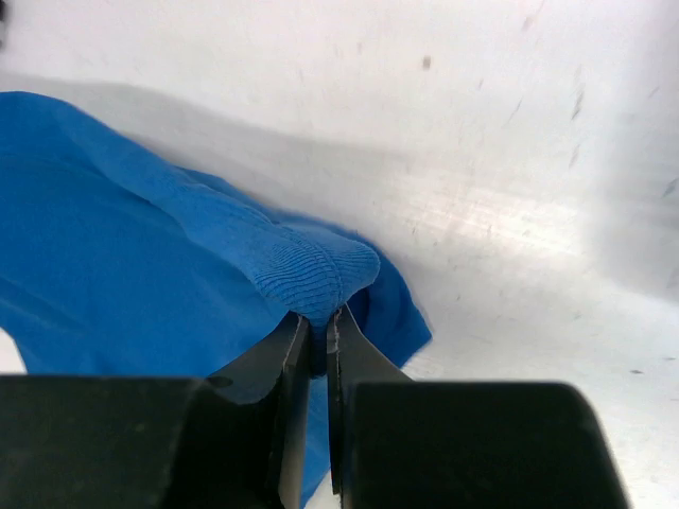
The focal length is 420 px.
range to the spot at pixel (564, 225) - 0.292 meters
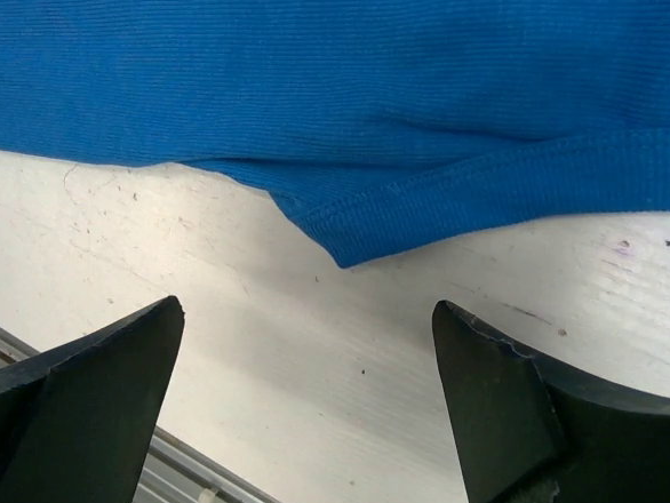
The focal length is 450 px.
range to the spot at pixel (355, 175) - 0.155 meters
